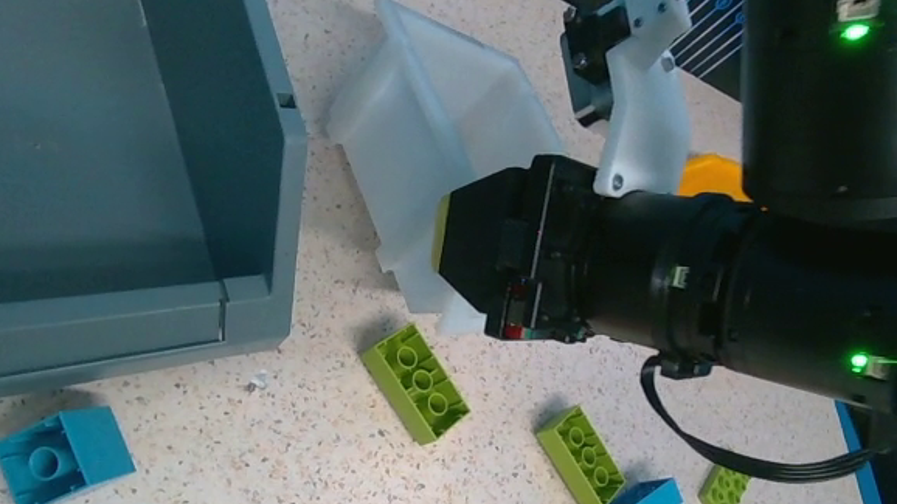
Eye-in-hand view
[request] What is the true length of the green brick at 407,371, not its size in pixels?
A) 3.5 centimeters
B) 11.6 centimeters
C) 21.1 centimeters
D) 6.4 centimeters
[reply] D
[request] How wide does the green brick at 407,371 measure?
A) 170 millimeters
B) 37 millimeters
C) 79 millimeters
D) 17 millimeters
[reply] B
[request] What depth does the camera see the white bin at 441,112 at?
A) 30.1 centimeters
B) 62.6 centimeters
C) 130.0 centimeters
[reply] A
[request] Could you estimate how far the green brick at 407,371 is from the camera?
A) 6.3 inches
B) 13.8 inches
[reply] B
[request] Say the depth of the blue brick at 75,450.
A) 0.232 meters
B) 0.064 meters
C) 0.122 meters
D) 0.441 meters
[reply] A
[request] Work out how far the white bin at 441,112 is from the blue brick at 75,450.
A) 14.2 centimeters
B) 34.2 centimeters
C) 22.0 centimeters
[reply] C
